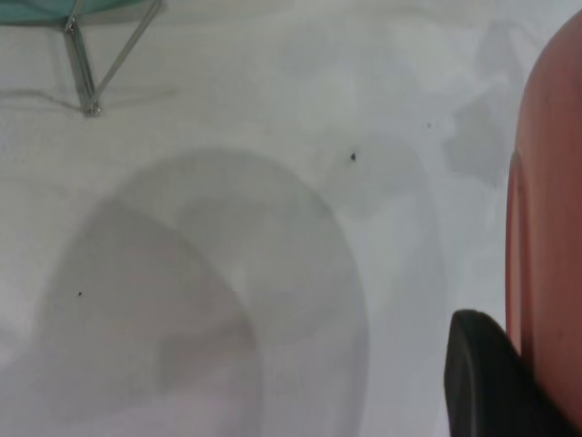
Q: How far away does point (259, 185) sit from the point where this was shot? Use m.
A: 0.178 m
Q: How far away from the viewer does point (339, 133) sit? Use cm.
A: 19.2 cm
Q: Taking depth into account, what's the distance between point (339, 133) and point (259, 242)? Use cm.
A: 4.8 cm
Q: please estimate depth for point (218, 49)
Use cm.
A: 17.6 cm
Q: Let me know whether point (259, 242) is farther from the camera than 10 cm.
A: yes
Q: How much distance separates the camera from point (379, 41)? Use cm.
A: 20.1 cm
